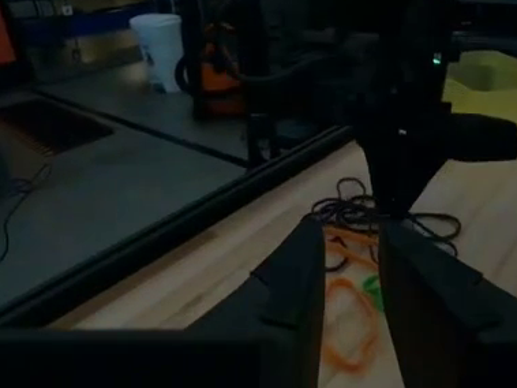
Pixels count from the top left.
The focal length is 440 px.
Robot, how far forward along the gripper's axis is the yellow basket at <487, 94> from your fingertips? 405 mm
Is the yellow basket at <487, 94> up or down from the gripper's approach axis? down
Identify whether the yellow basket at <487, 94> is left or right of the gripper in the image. right
